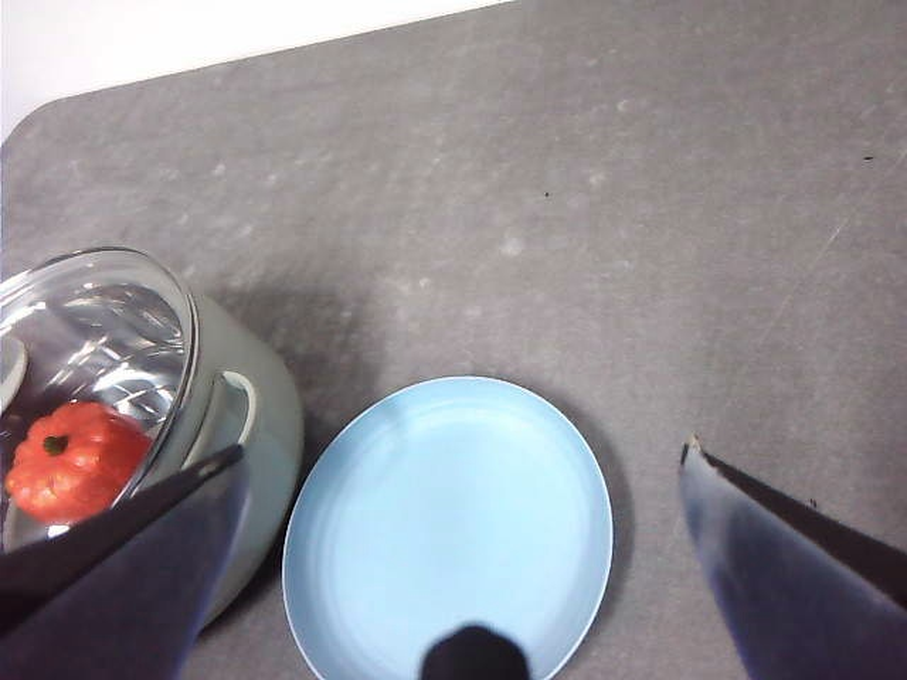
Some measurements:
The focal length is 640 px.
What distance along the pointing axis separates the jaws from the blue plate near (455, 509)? Looks like 0.218 m.
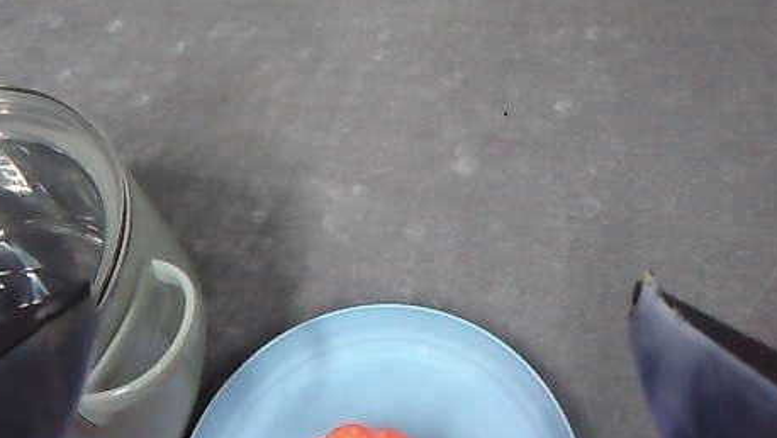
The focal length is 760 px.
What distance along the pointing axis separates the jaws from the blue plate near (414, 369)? Looks like 0.238 m.
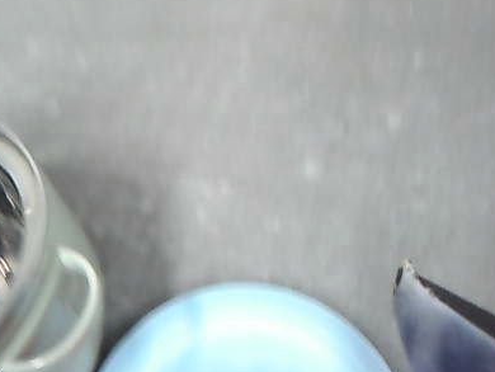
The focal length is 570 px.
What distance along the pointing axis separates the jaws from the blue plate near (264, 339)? Looks like 0.210 m.
